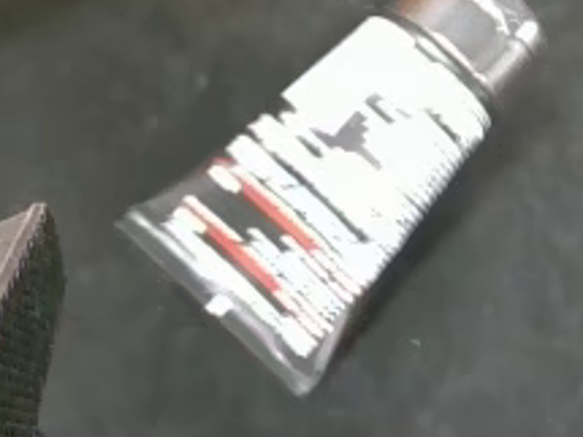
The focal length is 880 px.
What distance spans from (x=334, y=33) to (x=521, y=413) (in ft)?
0.453

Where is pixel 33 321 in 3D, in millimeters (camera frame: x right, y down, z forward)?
(-32, 13, 111)

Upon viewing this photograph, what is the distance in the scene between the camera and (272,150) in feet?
0.859

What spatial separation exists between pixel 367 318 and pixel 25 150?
11.9cm

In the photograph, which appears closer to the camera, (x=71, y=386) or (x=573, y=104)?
(x=71, y=386)

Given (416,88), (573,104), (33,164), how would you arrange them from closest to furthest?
(416,88), (33,164), (573,104)

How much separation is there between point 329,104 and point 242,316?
0.223 feet

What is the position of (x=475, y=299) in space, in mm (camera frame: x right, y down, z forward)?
(58, 26, 274)

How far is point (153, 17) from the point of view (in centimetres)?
29.5

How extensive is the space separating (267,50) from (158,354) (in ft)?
0.350

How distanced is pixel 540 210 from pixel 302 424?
0.343ft

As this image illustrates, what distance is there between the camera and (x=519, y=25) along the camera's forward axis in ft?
0.848

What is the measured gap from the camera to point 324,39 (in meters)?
0.297

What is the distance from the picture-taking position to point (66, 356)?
259 millimetres

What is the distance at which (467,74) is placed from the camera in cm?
25.3

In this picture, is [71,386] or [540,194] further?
[540,194]

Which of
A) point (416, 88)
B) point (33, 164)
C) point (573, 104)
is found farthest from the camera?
point (573, 104)

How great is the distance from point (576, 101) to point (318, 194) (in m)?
0.103

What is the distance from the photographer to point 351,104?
0.258 m

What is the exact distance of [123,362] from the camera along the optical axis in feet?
0.852

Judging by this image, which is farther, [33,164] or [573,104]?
[573,104]

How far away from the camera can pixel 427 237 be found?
0.915 ft

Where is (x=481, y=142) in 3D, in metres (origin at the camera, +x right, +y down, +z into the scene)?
(0.063, -0.025, 0.290)
